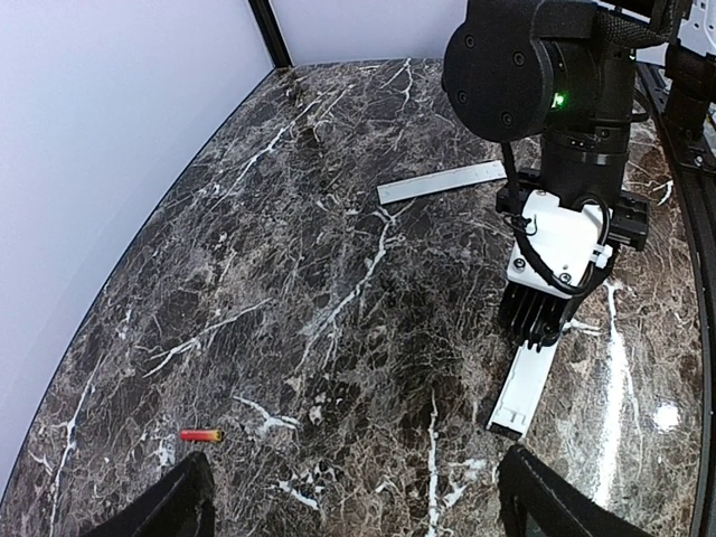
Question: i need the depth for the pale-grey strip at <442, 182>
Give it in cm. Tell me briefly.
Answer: The depth of the pale-grey strip at <442, 182> is 41.8 centimetres.

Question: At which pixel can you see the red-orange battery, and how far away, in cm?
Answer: <203, 434>, 30.6 centimetres

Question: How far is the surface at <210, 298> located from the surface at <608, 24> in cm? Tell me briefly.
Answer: Going straight from the surface at <210, 298> to the surface at <608, 24> covers 42.0 centimetres.

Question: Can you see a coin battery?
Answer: No.

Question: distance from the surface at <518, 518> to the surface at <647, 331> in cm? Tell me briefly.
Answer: The 3D distance between the surface at <518, 518> and the surface at <647, 331> comes to 28.6 centimetres.

